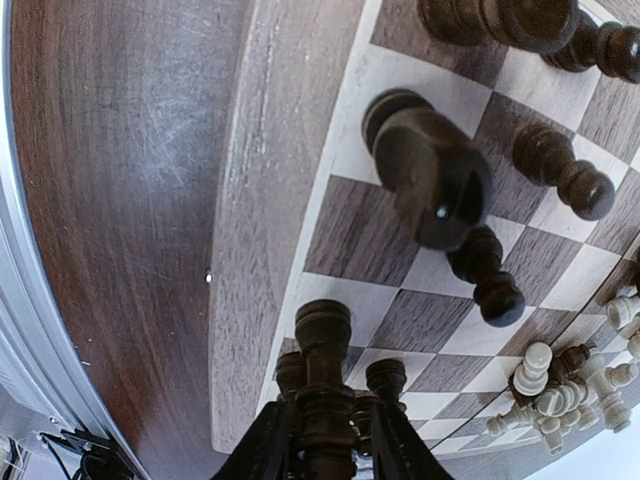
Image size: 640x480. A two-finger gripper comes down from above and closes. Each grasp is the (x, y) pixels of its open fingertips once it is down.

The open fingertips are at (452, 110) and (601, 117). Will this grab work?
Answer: No

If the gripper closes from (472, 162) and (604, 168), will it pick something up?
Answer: Yes

